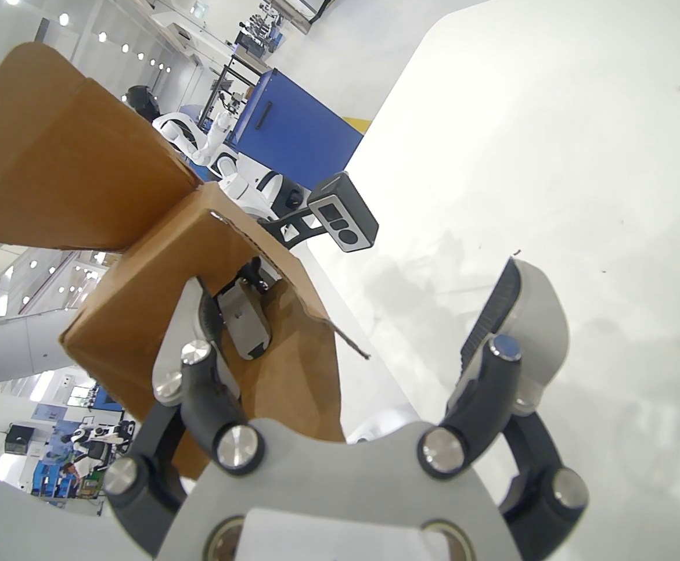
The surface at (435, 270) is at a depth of 37cm.
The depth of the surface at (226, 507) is 5cm.
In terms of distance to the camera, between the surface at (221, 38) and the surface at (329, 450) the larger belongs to the surface at (221, 38).
